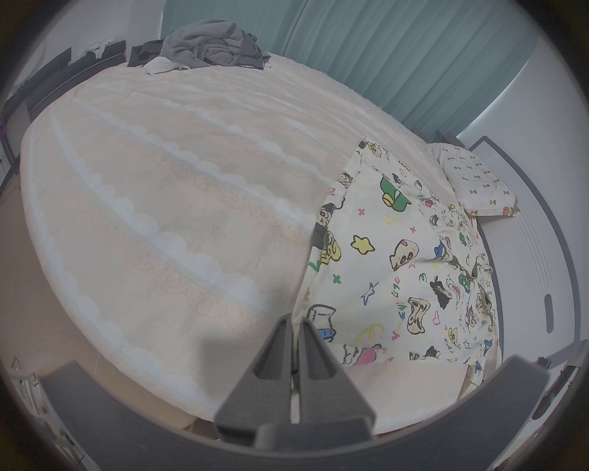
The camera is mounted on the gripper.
Prompt: Give me the depth of the surface at x=209, y=200. (Unit: mm)
Response: 120 mm.

Prompt: Is the surface at x=206, y=266 less than 200 mm out from the lens?
Response: Yes.

Prompt: Give me the depth of the surface at x=192, y=307. (Unit: mm)
Response: 84 mm.

Prompt: Does the camera see the surface at x=414, y=131 at a greater distance than the surface at x=286, y=106?
Response: Yes.

